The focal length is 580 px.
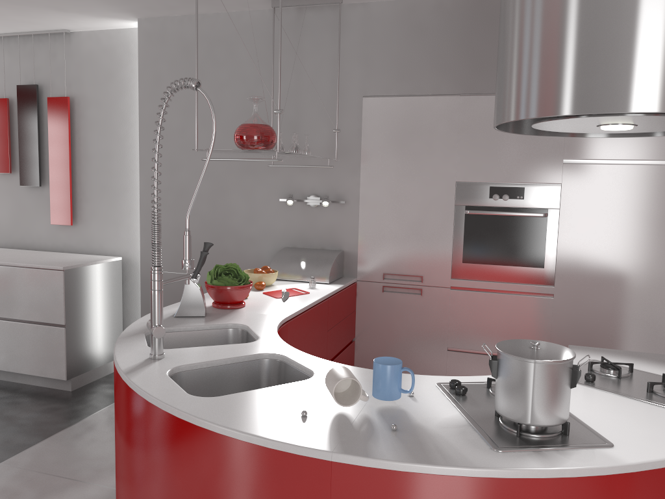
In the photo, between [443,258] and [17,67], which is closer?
[443,258]

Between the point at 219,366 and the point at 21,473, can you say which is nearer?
the point at 219,366

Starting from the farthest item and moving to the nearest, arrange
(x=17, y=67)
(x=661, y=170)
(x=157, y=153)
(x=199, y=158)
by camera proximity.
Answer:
(x=17, y=67), (x=199, y=158), (x=661, y=170), (x=157, y=153)

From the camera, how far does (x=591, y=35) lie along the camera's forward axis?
1.29 metres

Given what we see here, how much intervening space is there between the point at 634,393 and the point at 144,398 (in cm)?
143

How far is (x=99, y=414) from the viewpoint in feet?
11.9

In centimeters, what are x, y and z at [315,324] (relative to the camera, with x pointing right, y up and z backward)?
(-9, -39, -299)

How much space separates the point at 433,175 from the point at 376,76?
711 mm

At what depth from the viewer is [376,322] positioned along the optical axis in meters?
3.73

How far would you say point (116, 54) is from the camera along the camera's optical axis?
436 centimetres

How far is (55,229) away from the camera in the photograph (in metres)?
4.70

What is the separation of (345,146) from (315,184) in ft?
1.02

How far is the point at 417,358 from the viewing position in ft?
12.1

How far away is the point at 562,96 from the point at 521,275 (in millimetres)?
2238

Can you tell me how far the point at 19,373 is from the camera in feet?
13.3

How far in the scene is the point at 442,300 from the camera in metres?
3.59

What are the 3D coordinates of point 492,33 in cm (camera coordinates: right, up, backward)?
(93, 126, -335)

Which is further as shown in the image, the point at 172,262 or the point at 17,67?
the point at 17,67

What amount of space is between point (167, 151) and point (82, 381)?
1742mm

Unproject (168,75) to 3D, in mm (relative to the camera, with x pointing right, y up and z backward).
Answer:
(-1142, 1215, -4011)

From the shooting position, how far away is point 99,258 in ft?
14.2

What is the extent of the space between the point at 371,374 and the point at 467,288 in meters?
1.86

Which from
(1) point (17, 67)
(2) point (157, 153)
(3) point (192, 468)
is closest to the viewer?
(3) point (192, 468)
